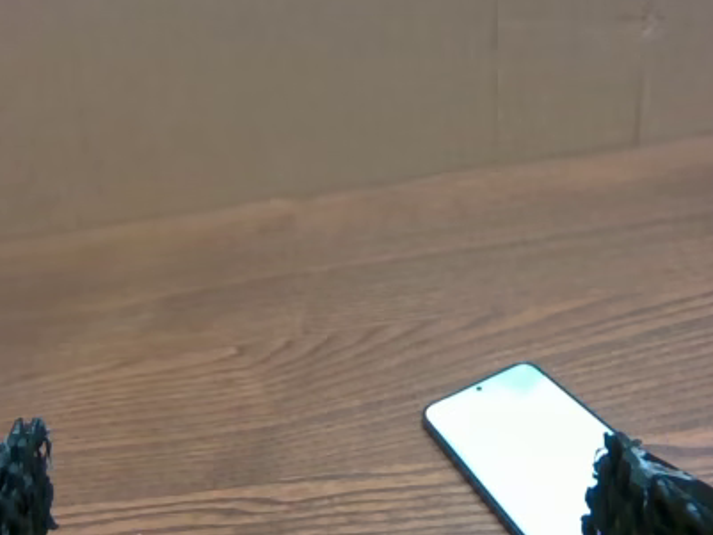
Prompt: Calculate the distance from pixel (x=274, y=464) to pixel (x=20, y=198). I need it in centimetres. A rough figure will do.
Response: 48 cm or so.

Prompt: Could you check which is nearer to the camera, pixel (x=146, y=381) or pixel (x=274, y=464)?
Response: Pixel (x=274, y=464) is nearer the lens.

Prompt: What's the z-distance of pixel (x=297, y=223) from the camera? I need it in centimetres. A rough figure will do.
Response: Somewhere near 56 cm.

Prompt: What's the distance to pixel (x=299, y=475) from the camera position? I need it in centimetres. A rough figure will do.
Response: Pixel (x=299, y=475) sits about 30 cm away.

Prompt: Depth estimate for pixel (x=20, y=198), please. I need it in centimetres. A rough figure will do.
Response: Roughly 61 cm.

